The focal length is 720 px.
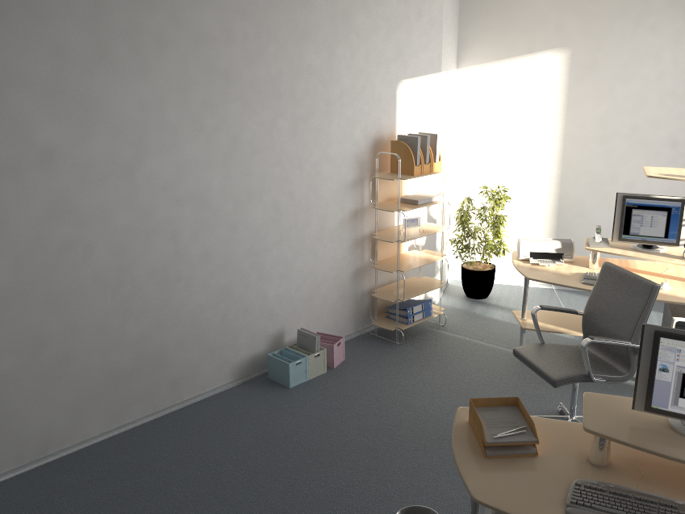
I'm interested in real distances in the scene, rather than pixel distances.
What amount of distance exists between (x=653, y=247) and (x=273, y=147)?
2.93 meters

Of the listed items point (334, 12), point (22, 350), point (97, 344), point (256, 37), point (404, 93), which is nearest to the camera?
point (22, 350)

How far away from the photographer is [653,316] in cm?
645

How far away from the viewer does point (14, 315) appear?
3990 millimetres

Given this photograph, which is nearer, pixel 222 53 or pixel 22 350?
pixel 22 350

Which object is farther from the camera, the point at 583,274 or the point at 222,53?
the point at 583,274

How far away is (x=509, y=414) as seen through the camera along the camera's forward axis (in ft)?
10.3

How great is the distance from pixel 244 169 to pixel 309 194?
2.15 ft

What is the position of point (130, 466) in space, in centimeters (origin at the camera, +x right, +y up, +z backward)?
(-125, -124, -422)

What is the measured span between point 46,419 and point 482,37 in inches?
198

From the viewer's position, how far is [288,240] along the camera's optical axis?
534 centimetres

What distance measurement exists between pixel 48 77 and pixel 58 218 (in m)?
0.77

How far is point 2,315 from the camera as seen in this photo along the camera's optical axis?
394 centimetres

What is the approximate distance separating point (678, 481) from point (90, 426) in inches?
132

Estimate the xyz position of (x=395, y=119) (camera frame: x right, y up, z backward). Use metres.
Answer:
(0.44, 1.14, -5.93)

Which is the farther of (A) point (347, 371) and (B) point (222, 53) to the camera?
(A) point (347, 371)

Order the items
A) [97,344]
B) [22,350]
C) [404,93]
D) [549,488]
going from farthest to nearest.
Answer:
1. [404,93]
2. [97,344]
3. [22,350]
4. [549,488]

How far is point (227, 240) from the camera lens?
16.2 ft

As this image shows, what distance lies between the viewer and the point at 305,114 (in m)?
5.22

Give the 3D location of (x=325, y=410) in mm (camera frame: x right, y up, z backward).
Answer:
(-115, -1041, -4845)

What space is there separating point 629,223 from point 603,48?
2.05 m

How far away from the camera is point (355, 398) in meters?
5.01

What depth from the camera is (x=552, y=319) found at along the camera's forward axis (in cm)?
566
